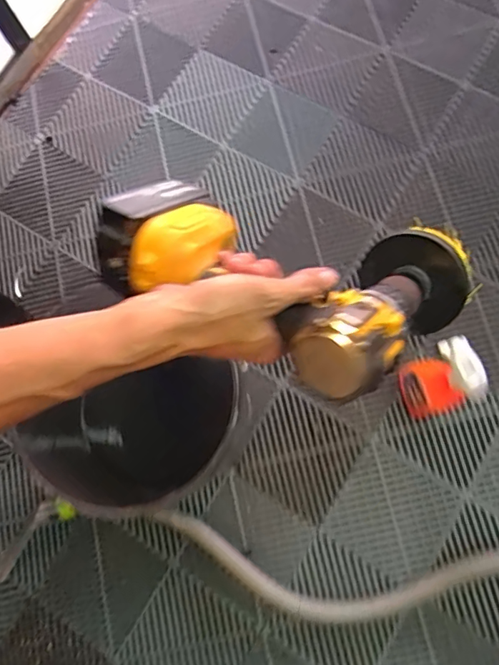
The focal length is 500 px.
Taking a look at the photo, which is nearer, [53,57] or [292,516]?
[292,516]

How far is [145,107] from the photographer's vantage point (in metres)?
1.197

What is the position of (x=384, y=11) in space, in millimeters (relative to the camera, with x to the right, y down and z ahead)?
(316, -753, 1177)

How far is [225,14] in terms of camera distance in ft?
4.115

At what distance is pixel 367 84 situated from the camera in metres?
1.183

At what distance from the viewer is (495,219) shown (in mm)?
1057

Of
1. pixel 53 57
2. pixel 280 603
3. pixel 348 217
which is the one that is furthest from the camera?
pixel 53 57

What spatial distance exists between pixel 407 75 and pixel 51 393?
3.818 feet

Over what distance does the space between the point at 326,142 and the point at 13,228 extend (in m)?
0.741

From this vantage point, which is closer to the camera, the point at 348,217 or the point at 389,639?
the point at 389,639

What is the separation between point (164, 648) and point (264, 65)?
49.50 inches

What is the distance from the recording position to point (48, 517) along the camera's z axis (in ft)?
3.092

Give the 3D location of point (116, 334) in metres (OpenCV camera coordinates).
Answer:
(-0.085, 0.001, 0.318)

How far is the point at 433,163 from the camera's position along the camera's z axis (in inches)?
42.84

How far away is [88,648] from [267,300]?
0.895 meters

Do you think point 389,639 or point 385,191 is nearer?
point 389,639

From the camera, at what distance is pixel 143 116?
1.193 m

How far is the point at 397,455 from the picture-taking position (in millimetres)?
952

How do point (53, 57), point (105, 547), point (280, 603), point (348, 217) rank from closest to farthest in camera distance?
point (280, 603) < point (105, 547) < point (348, 217) < point (53, 57)

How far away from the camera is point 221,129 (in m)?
1.161

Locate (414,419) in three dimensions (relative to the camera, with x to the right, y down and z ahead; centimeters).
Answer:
(31.5, 16.6, 96.0)

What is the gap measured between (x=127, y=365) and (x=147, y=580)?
2.541ft

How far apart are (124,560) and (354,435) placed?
0.500 metres
